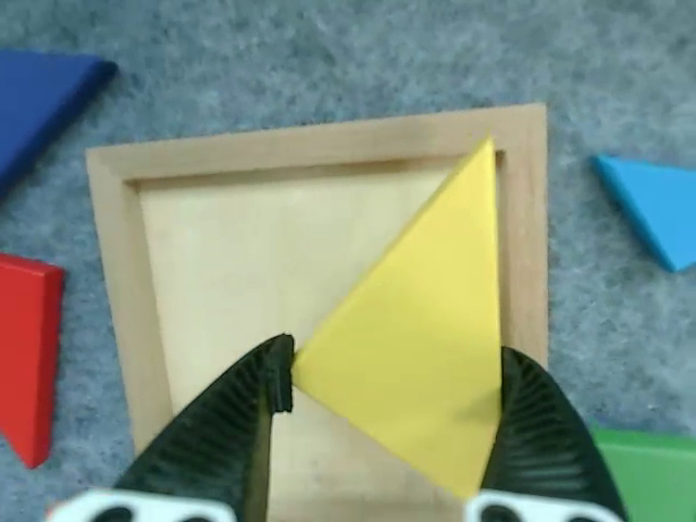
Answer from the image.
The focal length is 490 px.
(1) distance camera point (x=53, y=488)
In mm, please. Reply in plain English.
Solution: Point (x=53, y=488) lies at roughly 171 millimeters from the camera.
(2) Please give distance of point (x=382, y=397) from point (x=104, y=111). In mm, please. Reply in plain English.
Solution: The real-world distance between point (x=382, y=397) and point (x=104, y=111) is approximately 114 millimeters.
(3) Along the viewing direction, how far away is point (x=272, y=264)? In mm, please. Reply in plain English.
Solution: Seen from the camera, point (x=272, y=264) lies at a depth of 142 millimeters.
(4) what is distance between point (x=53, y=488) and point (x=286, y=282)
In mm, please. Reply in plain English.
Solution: From point (x=53, y=488) to point (x=286, y=282) it is 116 millimeters.
